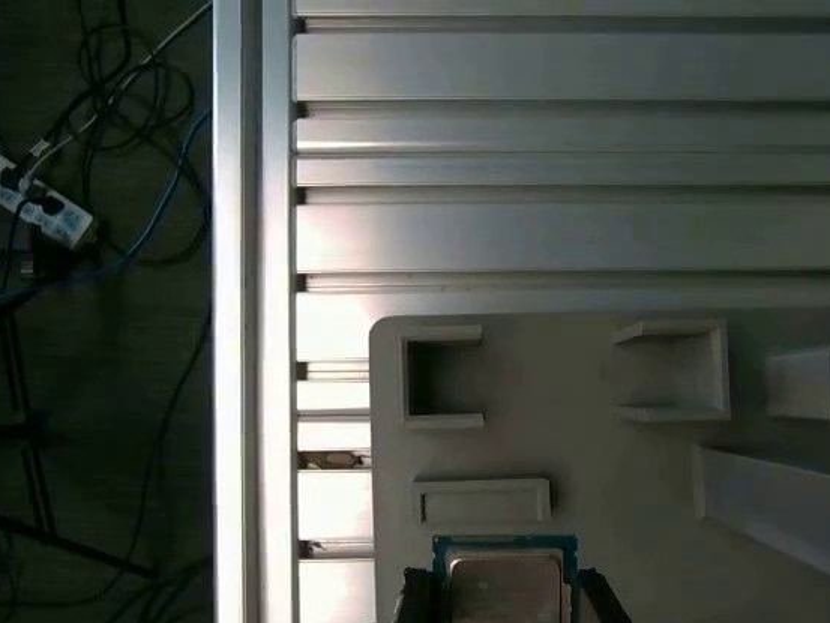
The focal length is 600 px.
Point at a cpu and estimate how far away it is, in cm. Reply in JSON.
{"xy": [503, 608], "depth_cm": 15.2}
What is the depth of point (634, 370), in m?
0.262
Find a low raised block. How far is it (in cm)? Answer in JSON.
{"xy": [481, 500], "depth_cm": 25.1}
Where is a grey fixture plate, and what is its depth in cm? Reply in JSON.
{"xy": [661, 497], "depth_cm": 26.1}
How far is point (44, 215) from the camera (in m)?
1.065
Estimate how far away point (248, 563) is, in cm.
26.4
